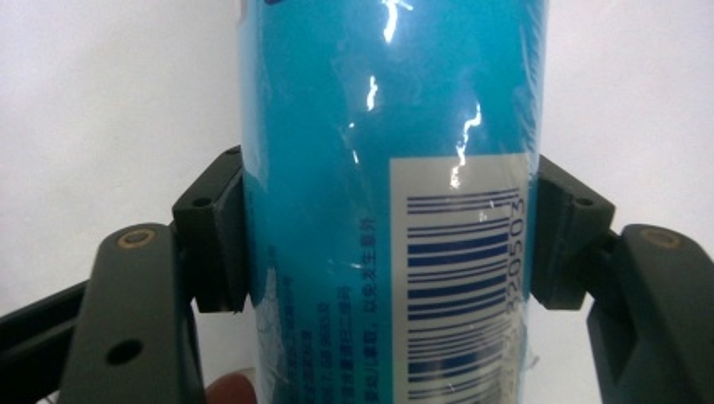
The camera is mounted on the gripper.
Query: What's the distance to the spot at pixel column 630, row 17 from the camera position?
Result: approximately 15.4 centimeters
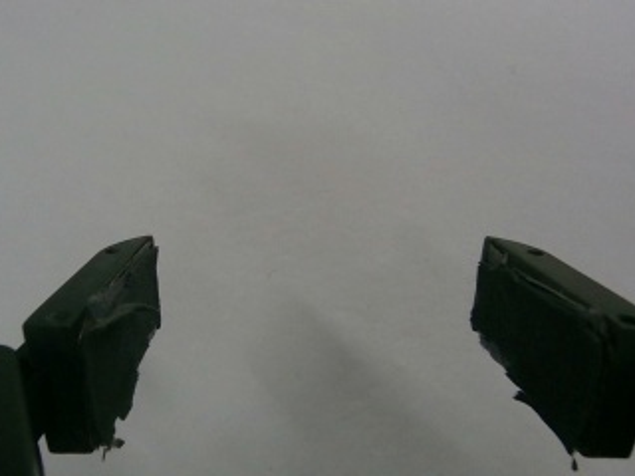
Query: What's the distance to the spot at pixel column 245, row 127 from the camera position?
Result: approximately 18.4 centimeters
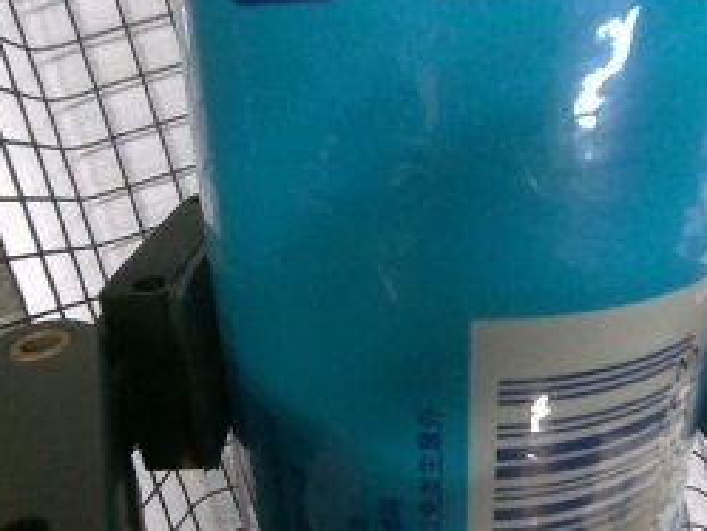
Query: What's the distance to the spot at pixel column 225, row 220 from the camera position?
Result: approximately 7.4 centimeters
